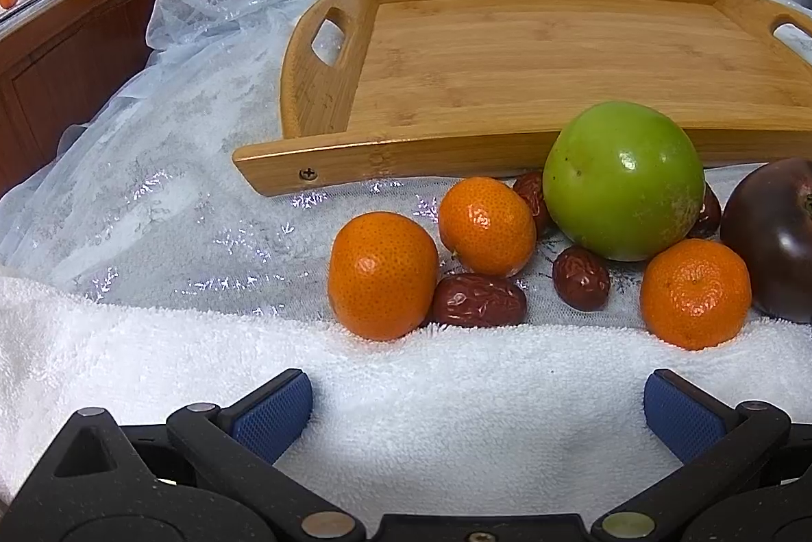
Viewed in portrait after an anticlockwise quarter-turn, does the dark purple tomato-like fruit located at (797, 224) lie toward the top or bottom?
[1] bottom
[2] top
2
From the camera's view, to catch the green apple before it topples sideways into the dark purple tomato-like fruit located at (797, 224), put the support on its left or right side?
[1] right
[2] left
1
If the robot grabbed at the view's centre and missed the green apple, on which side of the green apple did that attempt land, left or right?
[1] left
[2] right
1
